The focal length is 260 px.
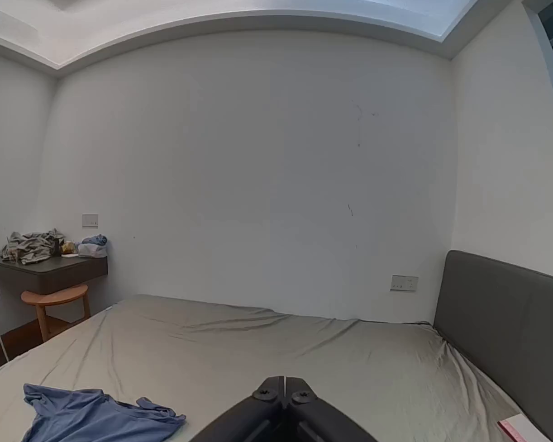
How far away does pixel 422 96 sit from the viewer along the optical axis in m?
1.400

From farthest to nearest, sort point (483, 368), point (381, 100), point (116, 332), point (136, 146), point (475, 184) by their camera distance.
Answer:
1. point (136, 146)
2. point (381, 100)
3. point (475, 184)
4. point (116, 332)
5. point (483, 368)

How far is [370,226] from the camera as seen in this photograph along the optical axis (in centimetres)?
143.1

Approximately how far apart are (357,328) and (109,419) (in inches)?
49.68

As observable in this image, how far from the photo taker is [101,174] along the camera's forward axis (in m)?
1.601

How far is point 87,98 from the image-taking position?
162.0 cm

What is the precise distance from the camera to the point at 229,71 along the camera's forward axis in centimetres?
151.9

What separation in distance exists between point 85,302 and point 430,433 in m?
1.826

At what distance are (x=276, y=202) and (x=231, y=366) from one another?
36.27 inches

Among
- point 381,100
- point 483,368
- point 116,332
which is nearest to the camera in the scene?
point 483,368

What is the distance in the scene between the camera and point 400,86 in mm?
1415

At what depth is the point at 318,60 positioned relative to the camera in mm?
1467

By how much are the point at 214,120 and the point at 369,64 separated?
1.046 meters

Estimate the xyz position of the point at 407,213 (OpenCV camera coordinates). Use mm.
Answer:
(773, -70, 1410)

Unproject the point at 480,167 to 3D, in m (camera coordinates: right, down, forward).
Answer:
(1.115, -0.356, 1.132)

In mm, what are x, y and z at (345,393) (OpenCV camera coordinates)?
(237, 581, 720)

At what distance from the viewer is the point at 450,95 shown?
1379 millimetres

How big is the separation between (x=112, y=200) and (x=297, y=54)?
156.6 centimetres

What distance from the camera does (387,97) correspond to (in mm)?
1424

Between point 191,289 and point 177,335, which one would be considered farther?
point 191,289

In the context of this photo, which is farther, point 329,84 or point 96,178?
point 96,178

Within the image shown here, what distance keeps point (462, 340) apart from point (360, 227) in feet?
2.786

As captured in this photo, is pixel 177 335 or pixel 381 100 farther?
pixel 381 100
